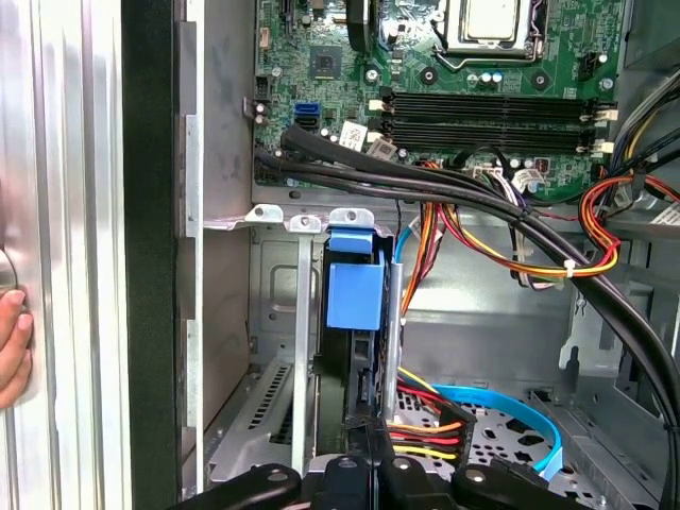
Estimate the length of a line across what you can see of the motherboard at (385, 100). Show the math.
Real span ≈ 24.4 cm
Endpoints: (253, 100), (612, 100)
Apparent span = 612 − 253 = 359 px
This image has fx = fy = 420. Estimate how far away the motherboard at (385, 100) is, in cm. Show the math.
Distance = focal length × real span / apparent span = 420 × 24.4 / 359 = 28.5 cm
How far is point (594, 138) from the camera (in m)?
0.274
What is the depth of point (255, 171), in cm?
30.4
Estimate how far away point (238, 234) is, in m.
0.297
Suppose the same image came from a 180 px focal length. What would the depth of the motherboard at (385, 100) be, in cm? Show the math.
Distance = focal length × real span / apparent span = 180 × 24.4 / 359 = 12.2 cm
